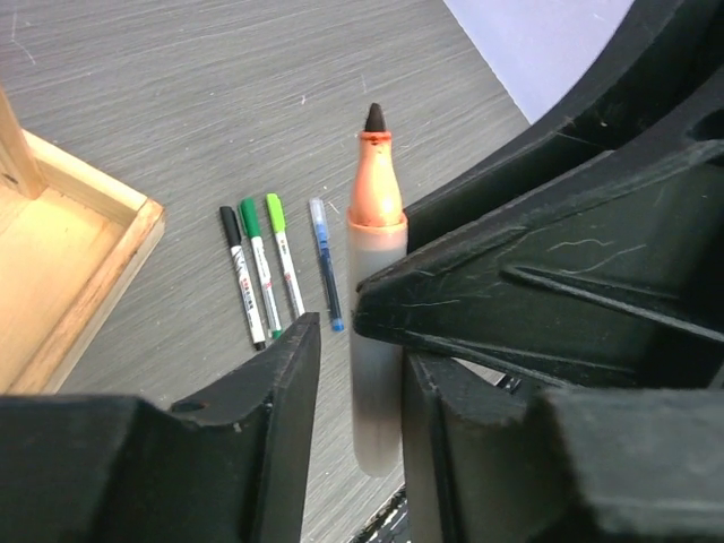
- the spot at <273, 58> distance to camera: 51 centimetres
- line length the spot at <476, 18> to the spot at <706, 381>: 74 centimetres
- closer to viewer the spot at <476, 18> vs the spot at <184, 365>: the spot at <184, 365>
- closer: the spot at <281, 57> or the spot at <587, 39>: the spot at <281, 57>
